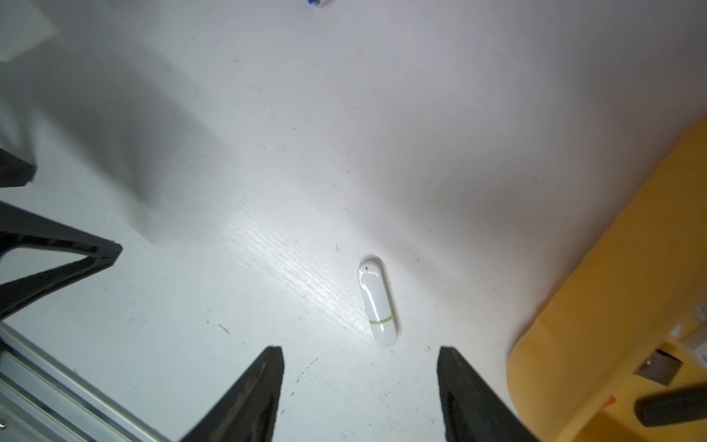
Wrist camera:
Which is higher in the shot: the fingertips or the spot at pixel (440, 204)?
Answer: In the shot, the spot at pixel (440, 204) appears higher than the fingertips.
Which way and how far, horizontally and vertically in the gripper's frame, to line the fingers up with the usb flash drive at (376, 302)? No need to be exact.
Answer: Move the gripper 2 centimeters to the right and 3 centimeters down.
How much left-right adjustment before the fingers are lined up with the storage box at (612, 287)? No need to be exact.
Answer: Looks like 13 centimeters to the right.
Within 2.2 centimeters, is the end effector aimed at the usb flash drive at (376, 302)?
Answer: Nope.
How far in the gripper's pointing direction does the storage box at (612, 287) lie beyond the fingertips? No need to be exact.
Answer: 3 centimeters forward.
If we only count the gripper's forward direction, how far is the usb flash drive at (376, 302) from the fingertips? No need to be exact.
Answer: 6 centimeters or so.
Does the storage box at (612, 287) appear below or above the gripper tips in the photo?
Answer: The storage box at (612, 287) appears above the gripper tips in the photo.
